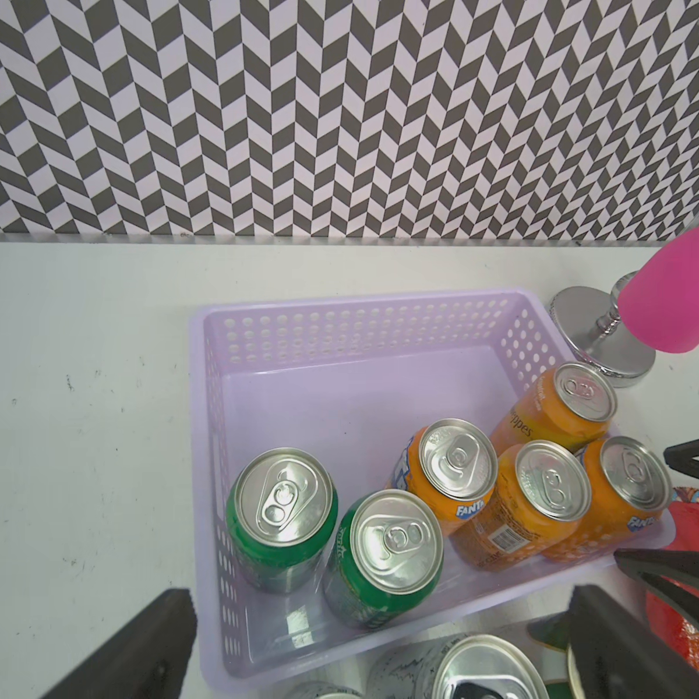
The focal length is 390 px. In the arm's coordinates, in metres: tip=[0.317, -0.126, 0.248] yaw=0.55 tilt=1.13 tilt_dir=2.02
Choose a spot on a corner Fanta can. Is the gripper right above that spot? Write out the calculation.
Corner Fanta can: pixel (635, 484)
Where the gripper would land: (297, 656)
Offset right in the image ~ 0.220 m
Offset up in the image ~ 0.088 m
Image right, in the arm's axes = (cos(yaw), sin(yaw)) = (cos(0.55), sin(0.55)) = (0.853, 0.523)
Image up, in the arm's axes = (-sin(yaw), cos(yaw)) = (-0.523, 0.853)
Move = offset right * image right + offset up * image up = 0.220 * (0.853, 0.523) + 0.088 * (-0.523, 0.853) = (0.142, 0.190) m
Target = tip + move = (0.317, -0.126) + (0.142, 0.190) = (0.459, 0.064) m
Length of the move = sqrt(0.142**2 + 0.190**2) = 0.237 m
Lined up (within 0.02 m)? 0.237 >= 0.02, so no
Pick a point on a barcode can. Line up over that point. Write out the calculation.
Barcode can: pixel (550, 491)
Where the gripper would land: (297, 656)
Offset right in the image ~ 0.152 m
Offset up in the image ~ 0.079 m
Image right, in the arm's axes = (cos(yaw), sin(yaw)) = (cos(0.55), sin(0.55)) = (0.853, 0.523)
Image up, in the arm's axes = (-sin(yaw), cos(yaw)) = (-0.523, 0.853)
Move = offset right * image right + offset up * image up = 0.152 * (0.853, 0.523) + 0.079 * (-0.523, 0.853) = (0.088, 0.147) m
Target = tip + move = (0.317, -0.126) + (0.088, 0.147) = (0.405, 0.021) m
Length of the move = sqrt(0.088**2 + 0.147**2) = 0.171 m
Lined up before the move (within 0.02 m)? 0.171 >= 0.02, so no
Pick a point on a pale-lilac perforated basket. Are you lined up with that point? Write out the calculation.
Pale-lilac perforated basket: pixel (350, 314)
Where the gripper would land: (297, 656)
Offset right in the image ~ 0.026 m
Offset up in the image ~ 0.250 m
Image right, in the arm's axes = (cos(yaw), sin(yaw)) = (cos(0.55), sin(0.55)) = (0.853, 0.523)
Image up, in the arm's axes = (-sin(yaw), cos(yaw)) = (-0.523, 0.853)
Move = offset right * image right + offset up * image up = 0.026 * (0.853, 0.523) + 0.250 * (-0.523, 0.853) = (-0.109, 0.227) m
Target = tip + move = (0.317, -0.126) + (-0.109, 0.227) = (0.208, 0.101) m
Length of the move = sqrt((-0.109)**2 + 0.227**2) = 0.252 m
Lined up (within 0.02 m)? 0.252 >= 0.02, so no
